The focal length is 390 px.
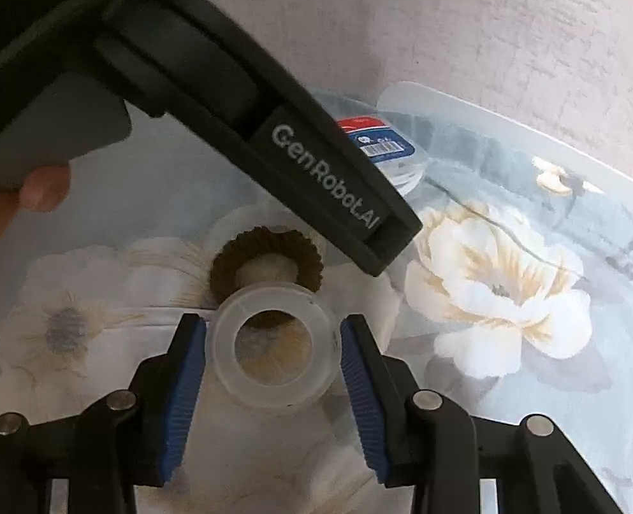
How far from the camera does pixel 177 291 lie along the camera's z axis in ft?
0.560

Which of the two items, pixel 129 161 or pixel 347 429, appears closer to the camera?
pixel 347 429

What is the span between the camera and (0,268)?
0.177 metres

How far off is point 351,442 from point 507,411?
6.7 cm

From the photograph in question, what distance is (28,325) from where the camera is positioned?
15.8 centimetres

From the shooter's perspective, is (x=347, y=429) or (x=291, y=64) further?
(x=291, y=64)

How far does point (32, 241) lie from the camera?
0.621ft

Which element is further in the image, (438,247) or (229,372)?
(438,247)

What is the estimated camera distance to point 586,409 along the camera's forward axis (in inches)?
5.34

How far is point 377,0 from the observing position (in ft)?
0.657

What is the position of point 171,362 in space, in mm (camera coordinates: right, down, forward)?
(-36, 27, 92)

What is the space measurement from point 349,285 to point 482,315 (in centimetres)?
6.4

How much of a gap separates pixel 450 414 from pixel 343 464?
73 mm

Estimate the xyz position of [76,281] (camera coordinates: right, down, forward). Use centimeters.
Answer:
(-12.2, 1.5, 17.4)

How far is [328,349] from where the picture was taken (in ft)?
0.430

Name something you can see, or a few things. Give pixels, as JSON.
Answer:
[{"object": "floss box", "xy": [383, 146]}, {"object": "clear tape roll", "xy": [271, 353]}, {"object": "hair tie", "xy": [265, 251]}]

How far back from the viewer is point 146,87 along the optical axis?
56 mm
